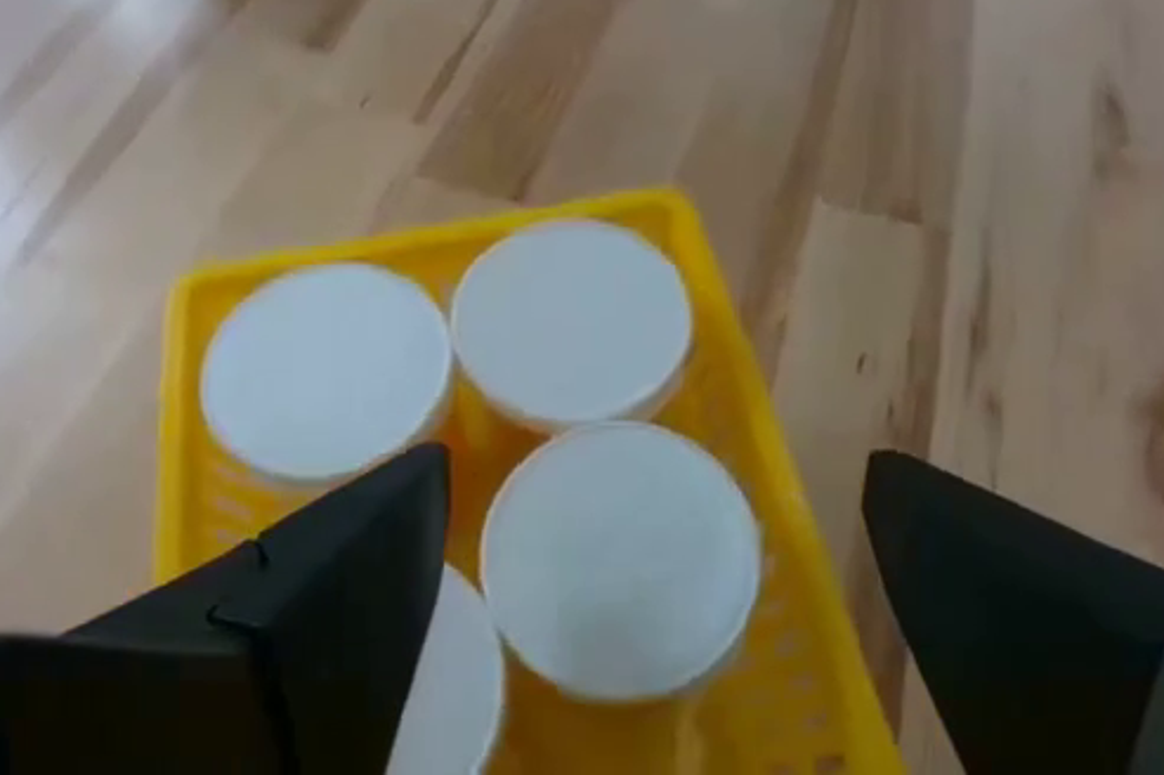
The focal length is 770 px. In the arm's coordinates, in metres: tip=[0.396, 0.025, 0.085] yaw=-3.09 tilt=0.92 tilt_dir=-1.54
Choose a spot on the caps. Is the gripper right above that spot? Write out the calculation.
Caps: at (643, 492)
Where the gripper would land: (662, 524)
Offset right in the image ≈ -0.003 m
Offset up in the image ≈ 0.005 m
Image right, in the arm's axes = (cos(yaw), sin(yaw)) = (cos(-3.09), sin(-3.09)) = (-0.999, -0.052)
Image up, in the arm's axes = (-sin(yaw), cos(yaw)) = (0.052, -0.999)
Move = offset right × image right + offset up × image up = -0.003 × (-0.999, -0.052) + 0.005 × (0.052, -0.999) = (0.003, -0.005) m
Target = tip + move = (0.396, 0.025) + (0.003, -0.005) = (0.399, 0.020) m
Distance to move = √(0.003² + (-0.005)²) = 0.006 m
Lined up (within 0.02 m)? 0.006 < 0.02, so yes
